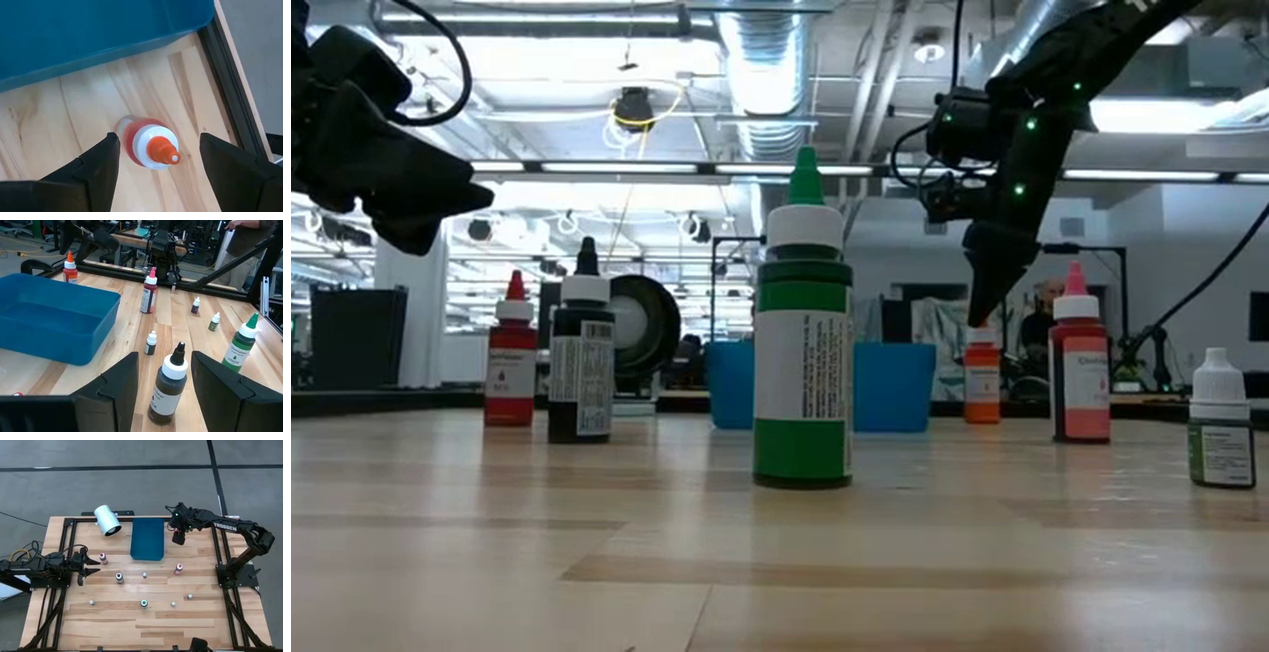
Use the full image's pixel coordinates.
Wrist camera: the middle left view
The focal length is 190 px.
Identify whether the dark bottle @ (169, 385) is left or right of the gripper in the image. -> Right
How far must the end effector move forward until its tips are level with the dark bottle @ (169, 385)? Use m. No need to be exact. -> Around 0.08 m
